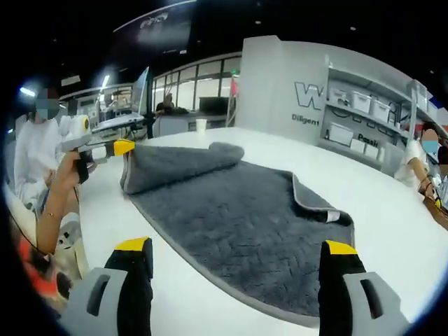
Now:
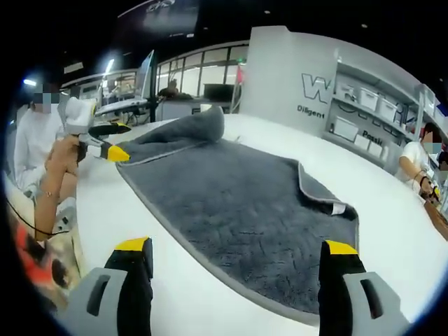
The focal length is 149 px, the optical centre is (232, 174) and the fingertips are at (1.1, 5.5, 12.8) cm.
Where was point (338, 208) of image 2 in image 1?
[333, 216]
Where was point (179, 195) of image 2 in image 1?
[179, 212]
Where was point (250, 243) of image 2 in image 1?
[249, 254]
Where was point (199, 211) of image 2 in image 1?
[199, 227]
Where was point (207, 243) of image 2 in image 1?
[208, 257]
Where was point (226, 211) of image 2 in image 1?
[224, 225]
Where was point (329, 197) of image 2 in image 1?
[323, 205]
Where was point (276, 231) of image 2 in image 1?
[273, 242]
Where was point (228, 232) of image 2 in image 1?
[227, 245]
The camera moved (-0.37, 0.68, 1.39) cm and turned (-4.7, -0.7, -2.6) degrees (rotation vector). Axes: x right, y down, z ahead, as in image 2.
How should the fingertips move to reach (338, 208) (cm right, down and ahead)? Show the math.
In image 1: (333, 216)
Lens distortion: too large to triangulate
Estimated depth ≈ 20.9 cm
Right of the camera ≈ 18.8 cm
Down from the camera ≈ 6.1 cm
Offset = (right, down, depth) - fingertips = (18.8, 6.1, 20.9) - (1.1, 5.5, 12.8) = (17.7, 0.6, 8.1) cm
Is that point where the fingertips would close? no
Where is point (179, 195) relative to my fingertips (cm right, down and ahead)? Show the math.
In image 1: (179, 212)
Lens distortion: small
Corrected for the turn = (179, 212) rotated by (4.7, 0.7, 2.6) degrees = (181, 197)
Parallax in x = 181 - 179 = 2 px, too small to triangulate
Estimated depth ≈ 22.2 cm
Right of the camera ≈ -8.3 cm
Down from the camera ≈ 3.3 cm
Offset = (right, down, depth) - fingertips = (-8.3, 3.3, 22.2) - (1.1, 5.5, 12.8) = (-9.4, -2.2, 9.4) cm
Is that point where the fingertips would close? no
